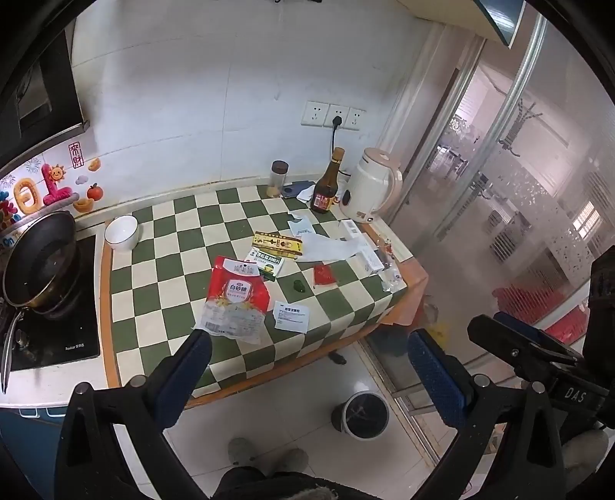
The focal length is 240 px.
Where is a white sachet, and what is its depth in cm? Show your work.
Location: (292, 316)
Edges: (273, 314), (309, 320)
Size in the image = sqrt((309 - 273)^2 + (320 - 314)^2) = 36 px
True size ≈ 8.5 cm
Distance = focal length * true size / size in the image = 240 * 8.5 / 36 = 56.7 cm
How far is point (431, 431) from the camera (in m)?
1.066
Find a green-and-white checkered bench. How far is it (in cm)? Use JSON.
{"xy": [162, 246], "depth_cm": 55.2}
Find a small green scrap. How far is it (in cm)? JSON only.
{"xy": [299, 285], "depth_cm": 59.3}
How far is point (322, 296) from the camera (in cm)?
59.2
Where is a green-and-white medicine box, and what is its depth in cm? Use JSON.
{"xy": [267, 264], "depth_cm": 59.5}
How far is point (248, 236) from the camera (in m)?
0.658
